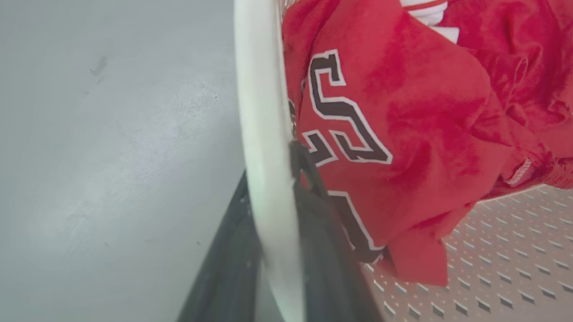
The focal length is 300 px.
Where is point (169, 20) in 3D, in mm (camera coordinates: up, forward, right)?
(114, 236, -95)

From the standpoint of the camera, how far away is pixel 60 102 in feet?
0.803

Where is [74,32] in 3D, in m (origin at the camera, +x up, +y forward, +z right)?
(0.106, 0.240, -0.176)

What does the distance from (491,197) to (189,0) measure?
287 millimetres

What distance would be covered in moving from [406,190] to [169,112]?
183 millimetres

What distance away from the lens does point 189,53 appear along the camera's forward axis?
237 mm

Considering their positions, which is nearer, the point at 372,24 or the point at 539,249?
the point at 372,24

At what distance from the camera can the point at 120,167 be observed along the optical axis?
245mm

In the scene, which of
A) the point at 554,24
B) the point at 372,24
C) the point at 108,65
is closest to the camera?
the point at 372,24

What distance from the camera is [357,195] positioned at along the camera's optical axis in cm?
17.3

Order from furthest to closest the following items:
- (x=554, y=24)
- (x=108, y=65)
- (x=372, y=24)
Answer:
(x=108, y=65) → (x=554, y=24) → (x=372, y=24)

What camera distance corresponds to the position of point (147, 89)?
239 millimetres

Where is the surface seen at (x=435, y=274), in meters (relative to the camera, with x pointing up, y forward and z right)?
(-0.068, 0.186, 0.090)

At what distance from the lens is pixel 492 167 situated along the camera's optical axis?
170mm

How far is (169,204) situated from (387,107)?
184mm

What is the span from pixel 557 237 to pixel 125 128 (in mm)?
325

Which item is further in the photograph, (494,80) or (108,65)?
(108,65)

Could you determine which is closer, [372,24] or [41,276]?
[372,24]

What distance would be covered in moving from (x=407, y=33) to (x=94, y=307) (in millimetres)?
319

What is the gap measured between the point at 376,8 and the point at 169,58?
0.543 ft

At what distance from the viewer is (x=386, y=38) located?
0.158 m

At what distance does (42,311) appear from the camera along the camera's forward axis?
0.268m

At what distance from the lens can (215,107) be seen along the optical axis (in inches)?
9.35
